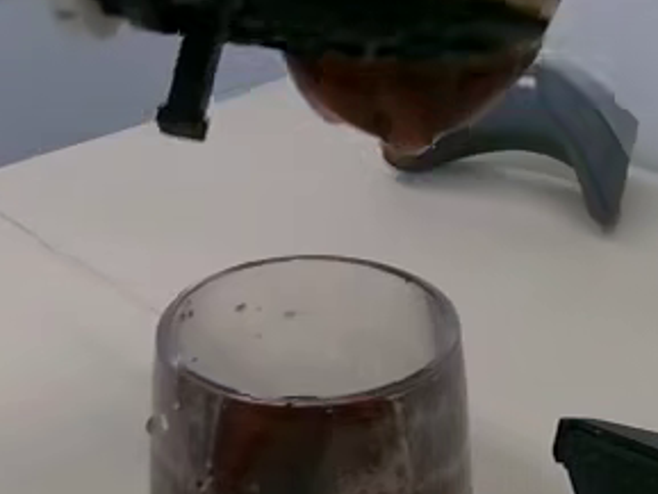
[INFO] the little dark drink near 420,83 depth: 24.1 centimetres
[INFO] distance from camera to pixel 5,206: 63.4 centimetres
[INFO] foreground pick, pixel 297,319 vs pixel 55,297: pixel 297,319
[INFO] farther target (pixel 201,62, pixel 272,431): pixel 201,62
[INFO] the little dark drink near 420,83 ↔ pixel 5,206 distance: 47.1 centimetres
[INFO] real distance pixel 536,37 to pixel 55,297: 35.8 centimetres
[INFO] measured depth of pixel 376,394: 15.6 centimetres
